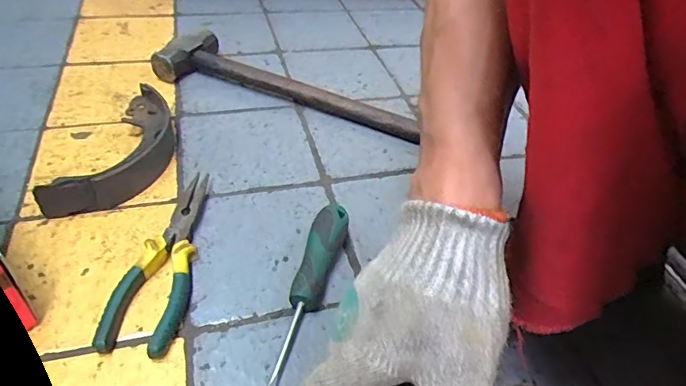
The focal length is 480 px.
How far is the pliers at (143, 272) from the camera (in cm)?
42.3
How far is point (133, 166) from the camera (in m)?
0.484
